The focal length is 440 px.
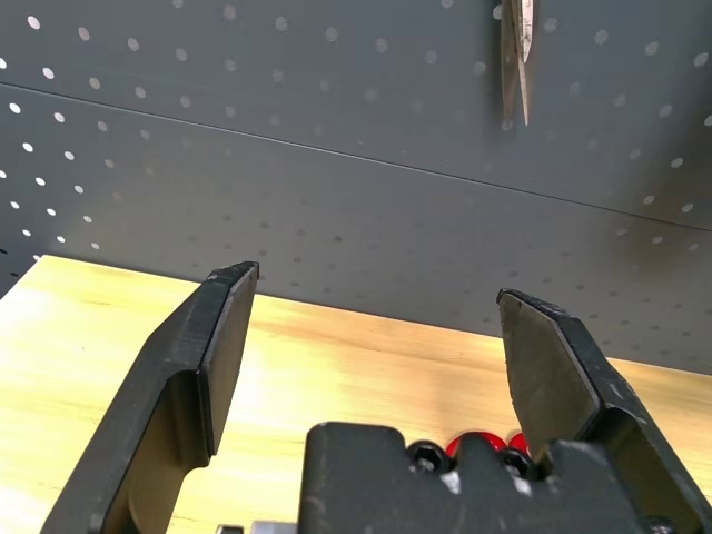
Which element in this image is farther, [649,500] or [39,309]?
[39,309]

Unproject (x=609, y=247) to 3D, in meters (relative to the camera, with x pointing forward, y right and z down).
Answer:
(0.269, 0.157, -0.013)

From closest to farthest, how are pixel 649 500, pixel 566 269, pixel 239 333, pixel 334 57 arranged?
pixel 649 500 < pixel 239 333 < pixel 334 57 < pixel 566 269

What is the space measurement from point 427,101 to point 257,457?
0.664 feet

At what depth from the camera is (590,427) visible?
0.080 meters

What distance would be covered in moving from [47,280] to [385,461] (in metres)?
0.327

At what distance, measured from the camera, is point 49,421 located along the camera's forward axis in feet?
0.773

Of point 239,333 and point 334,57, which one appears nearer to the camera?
point 239,333

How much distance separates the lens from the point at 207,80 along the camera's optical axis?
0.216 m

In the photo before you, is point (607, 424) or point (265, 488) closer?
point (607, 424)

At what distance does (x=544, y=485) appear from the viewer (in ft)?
0.201

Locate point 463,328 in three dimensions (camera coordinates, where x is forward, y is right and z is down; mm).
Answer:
(321, 80, 43)

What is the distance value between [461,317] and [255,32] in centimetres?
21.9

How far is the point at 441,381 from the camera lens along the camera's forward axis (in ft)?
0.904

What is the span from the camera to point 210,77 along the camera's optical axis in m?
0.215

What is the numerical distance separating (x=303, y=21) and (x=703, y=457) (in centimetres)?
31.6

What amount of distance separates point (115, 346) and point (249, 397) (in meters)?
0.094

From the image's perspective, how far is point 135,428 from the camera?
6.8cm

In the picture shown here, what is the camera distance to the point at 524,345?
4.22 inches

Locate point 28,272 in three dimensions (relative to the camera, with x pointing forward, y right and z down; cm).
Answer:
(31.0, -23.0, 0.2)

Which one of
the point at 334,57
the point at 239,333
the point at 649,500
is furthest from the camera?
the point at 334,57

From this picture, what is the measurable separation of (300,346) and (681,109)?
244 mm

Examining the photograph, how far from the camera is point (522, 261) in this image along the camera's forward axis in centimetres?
28.0
